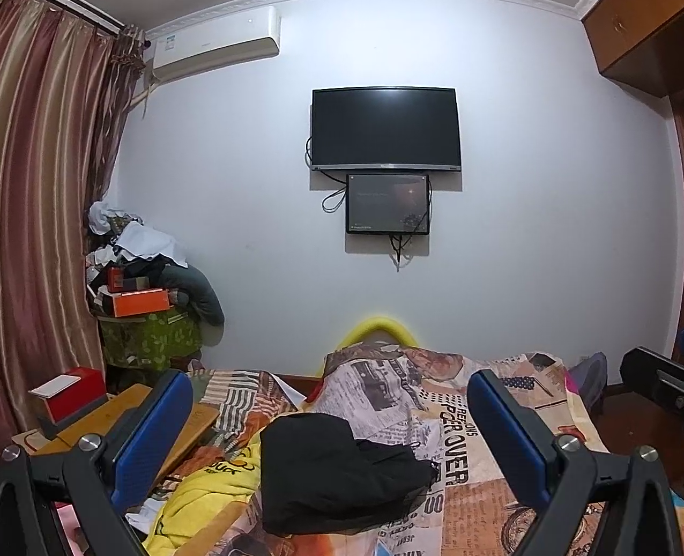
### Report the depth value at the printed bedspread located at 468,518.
It's about 0.4 m away.

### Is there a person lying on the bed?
No, nobody is lying on the bed.

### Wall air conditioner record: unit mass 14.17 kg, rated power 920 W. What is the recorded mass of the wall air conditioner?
14.17 kg

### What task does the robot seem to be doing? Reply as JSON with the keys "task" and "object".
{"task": "folding or handling clothing on a bed", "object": "black garment"}

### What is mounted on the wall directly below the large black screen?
A smaller dark rectangular panel is mounted directly below the large screen.

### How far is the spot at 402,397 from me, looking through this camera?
0.8 m or so.

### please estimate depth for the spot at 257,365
Depth: 1.8 m.

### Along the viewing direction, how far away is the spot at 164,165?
The spot at 164,165 sits about 1.7 m away.

